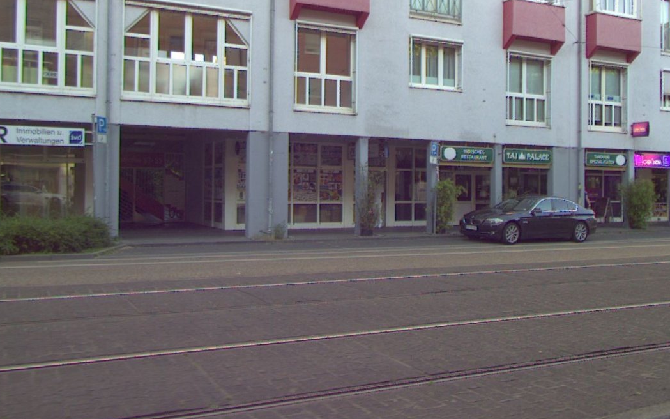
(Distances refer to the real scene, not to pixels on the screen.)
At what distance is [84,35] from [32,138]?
3.02 m

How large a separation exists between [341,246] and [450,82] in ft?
26.6

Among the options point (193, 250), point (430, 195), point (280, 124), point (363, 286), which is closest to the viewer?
point (363, 286)

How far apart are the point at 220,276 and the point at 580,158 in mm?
18632

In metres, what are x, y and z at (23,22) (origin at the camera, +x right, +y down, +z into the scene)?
(-9.62, -5.53, 18.59)

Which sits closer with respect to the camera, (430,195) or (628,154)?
(430,195)

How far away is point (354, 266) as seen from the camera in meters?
11.9

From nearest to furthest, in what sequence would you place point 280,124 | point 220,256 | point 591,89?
point 220,256
point 280,124
point 591,89

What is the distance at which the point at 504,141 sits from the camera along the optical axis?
23.5 m

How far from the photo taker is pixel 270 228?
18.6 metres

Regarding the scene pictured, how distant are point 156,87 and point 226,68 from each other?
216 centimetres

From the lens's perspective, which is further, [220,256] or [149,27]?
[149,27]

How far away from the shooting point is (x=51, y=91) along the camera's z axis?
1577cm

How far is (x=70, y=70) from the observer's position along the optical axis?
15.9 metres

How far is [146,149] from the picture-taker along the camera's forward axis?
29031 mm

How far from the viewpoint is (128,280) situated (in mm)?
9927

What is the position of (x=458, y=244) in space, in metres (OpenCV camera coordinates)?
(3.40, 0.94, 17.77)

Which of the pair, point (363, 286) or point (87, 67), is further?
point (87, 67)

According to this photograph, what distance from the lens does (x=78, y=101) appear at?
16.1 metres

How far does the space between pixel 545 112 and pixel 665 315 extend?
705 inches

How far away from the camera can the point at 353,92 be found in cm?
1995

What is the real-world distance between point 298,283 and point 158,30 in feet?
45.4

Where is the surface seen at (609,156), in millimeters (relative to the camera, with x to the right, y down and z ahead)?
(10952, -2053, 25740)
